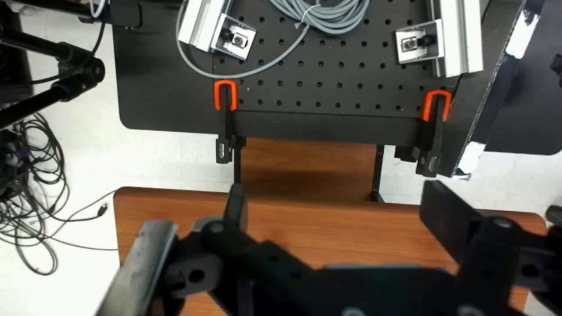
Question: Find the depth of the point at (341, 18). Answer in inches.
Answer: 15.4

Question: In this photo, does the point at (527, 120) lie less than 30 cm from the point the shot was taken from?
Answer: No

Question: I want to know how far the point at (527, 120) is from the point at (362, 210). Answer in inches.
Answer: 9.5

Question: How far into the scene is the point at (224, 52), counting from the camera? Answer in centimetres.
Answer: 42.5

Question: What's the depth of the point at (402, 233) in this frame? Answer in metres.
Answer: 0.441

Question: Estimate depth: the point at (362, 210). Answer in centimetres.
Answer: 43.9

